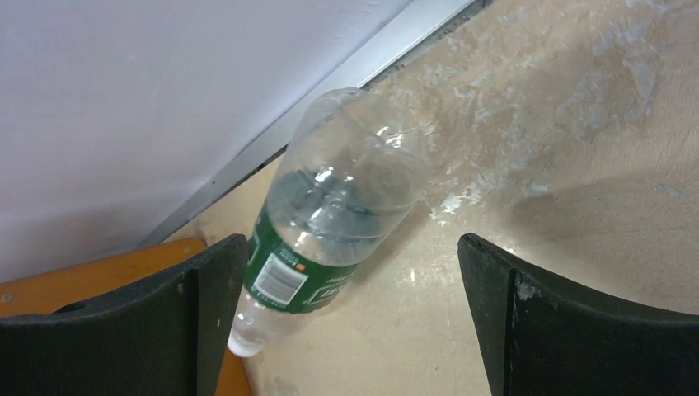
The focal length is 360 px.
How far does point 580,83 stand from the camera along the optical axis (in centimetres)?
13.0

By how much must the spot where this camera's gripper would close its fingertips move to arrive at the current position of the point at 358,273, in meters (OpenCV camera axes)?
(0.003, 0.029, 0.077)

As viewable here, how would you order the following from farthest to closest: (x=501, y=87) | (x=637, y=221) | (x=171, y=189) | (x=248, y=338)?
(x=171, y=189) → (x=248, y=338) → (x=501, y=87) → (x=637, y=221)

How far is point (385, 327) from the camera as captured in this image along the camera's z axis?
0.219 metres

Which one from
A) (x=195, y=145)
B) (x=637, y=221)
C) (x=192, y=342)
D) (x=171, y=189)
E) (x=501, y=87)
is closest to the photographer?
(x=192, y=342)

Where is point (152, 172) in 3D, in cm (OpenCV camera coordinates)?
(-16.7, -2.5, 29.1)

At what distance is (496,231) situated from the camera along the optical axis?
162 millimetres

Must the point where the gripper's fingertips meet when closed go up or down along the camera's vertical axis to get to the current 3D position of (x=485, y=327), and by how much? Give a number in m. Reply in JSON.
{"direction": "down", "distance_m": 0.027}

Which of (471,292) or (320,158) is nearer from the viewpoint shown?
(471,292)

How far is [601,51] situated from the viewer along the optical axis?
0.125m

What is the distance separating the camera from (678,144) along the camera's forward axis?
115 mm

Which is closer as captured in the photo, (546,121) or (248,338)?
(546,121)

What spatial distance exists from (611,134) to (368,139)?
0.092 meters

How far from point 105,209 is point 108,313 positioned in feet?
1.064

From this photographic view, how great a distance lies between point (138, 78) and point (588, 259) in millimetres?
212

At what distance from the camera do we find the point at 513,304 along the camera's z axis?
0.100 metres

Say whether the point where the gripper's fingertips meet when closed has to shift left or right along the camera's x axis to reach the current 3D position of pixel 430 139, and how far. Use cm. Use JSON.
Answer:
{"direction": "right", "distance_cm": 3.8}

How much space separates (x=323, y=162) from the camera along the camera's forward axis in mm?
154

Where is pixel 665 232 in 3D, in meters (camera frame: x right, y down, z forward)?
(0.107, 0.010, 0.121)

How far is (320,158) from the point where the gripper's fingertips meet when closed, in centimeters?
3.8

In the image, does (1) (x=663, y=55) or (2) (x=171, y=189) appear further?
(2) (x=171, y=189)

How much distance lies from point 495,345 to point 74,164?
262 millimetres

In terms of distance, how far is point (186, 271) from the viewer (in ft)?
0.328

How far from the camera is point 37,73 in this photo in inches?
5.53

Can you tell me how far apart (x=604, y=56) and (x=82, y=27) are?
0.615 ft

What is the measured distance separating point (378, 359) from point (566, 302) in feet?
0.566

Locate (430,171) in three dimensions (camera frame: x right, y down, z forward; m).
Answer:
(0.037, -0.016, 0.179)
